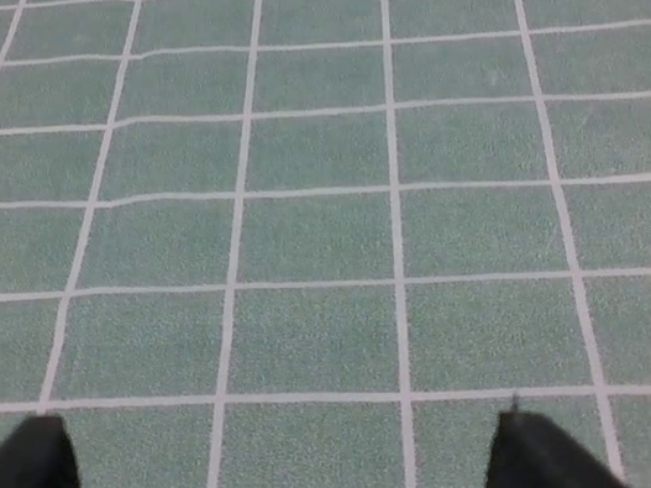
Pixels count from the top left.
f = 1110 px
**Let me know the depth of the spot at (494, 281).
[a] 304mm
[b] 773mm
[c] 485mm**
a

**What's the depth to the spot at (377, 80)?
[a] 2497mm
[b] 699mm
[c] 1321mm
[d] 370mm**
d

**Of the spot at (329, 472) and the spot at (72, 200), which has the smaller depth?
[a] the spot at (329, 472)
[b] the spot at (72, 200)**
a

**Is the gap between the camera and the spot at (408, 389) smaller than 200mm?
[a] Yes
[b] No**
b

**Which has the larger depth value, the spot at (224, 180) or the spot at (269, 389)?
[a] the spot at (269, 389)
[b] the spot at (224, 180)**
b

